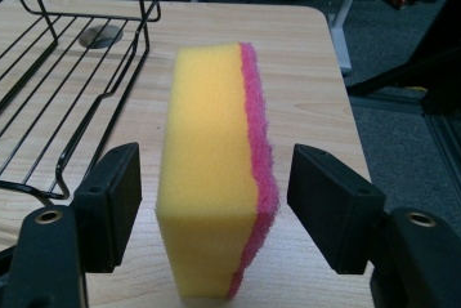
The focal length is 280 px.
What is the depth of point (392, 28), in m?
1.449
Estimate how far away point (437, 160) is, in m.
0.947
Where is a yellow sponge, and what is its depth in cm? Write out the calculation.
Pixel: (207, 169)
Edge pixels: (161, 170), (272, 170)
Apparent size = 272 - 161 = 111 px
True size: about 2.8 cm
Depth = focal length * true size / apparent size = 280 * 2.8 / 111 = 7.1 cm
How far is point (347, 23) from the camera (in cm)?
148.5
